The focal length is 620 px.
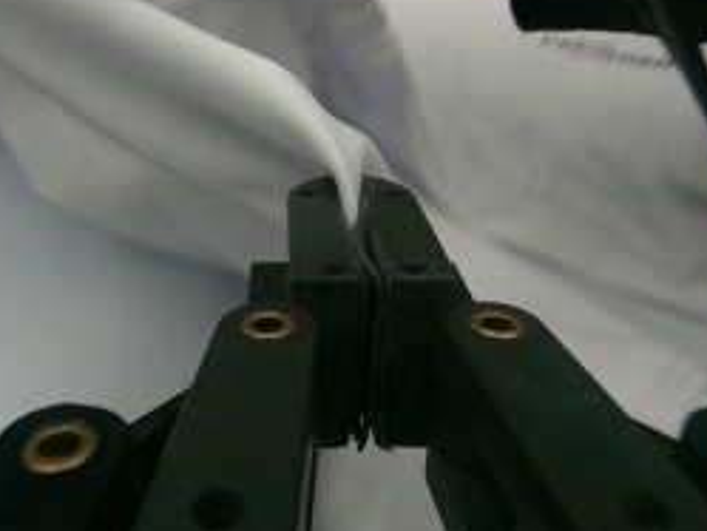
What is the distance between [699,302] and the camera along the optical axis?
0.234 m

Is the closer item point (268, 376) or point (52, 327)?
point (268, 376)

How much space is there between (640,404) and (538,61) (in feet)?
0.673

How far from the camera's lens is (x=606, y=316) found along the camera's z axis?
0.734ft

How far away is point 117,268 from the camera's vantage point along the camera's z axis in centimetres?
20.8

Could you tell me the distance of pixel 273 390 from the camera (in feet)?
0.209

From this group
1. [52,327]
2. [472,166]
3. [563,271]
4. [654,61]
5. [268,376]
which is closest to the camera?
[268,376]

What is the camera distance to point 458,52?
33.4cm

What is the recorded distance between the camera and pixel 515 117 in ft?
0.979

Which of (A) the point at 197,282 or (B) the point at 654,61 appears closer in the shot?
(A) the point at 197,282

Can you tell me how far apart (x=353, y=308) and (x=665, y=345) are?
0.566ft

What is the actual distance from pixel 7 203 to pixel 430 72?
208 millimetres

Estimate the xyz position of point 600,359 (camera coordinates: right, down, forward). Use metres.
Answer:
(0.081, 0.031, 0.211)

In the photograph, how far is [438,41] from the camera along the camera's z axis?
0.339 metres

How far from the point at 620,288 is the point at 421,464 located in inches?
4.19

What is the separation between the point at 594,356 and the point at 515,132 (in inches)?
4.78

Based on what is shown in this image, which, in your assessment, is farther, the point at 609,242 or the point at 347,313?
the point at 609,242

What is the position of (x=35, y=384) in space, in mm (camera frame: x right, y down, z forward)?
(-94, 35, 175)

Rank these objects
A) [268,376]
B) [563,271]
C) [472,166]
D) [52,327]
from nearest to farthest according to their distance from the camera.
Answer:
[268,376], [52,327], [563,271], [472,166]

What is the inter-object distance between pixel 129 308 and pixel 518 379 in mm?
159

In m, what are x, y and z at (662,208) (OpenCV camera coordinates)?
(0.128, -0.024, 0.266)

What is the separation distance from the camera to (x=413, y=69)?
1.037 ft

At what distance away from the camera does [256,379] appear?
0.065m
